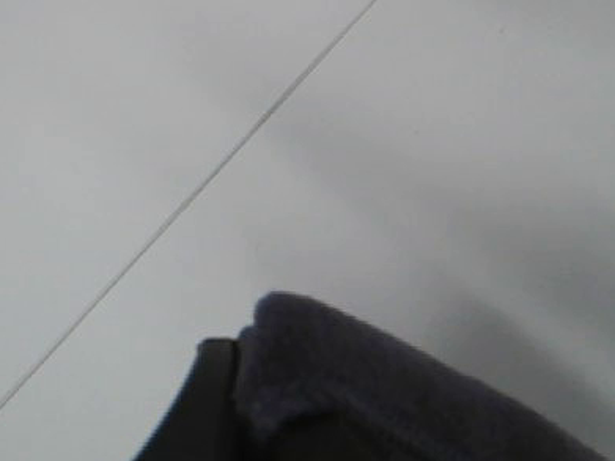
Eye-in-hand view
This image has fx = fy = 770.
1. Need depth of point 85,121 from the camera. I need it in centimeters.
56.7
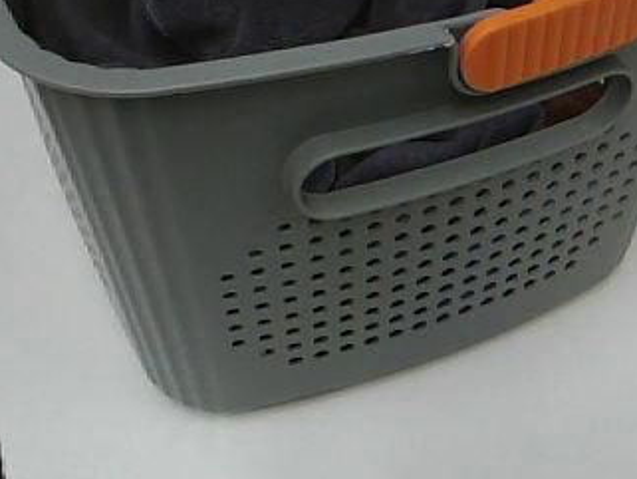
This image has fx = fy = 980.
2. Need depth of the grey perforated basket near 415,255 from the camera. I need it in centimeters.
35.0
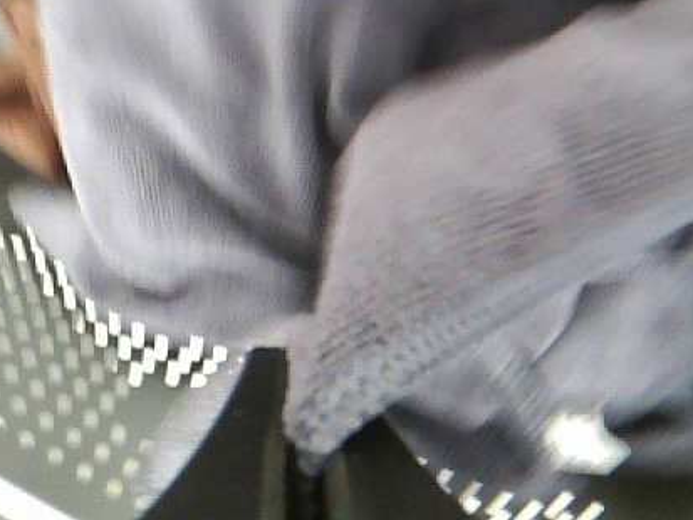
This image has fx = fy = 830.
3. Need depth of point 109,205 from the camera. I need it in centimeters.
25.4
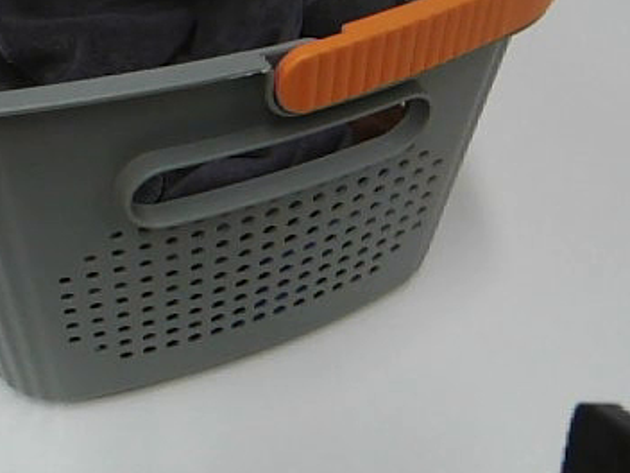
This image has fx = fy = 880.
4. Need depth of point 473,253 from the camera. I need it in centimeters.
48.3
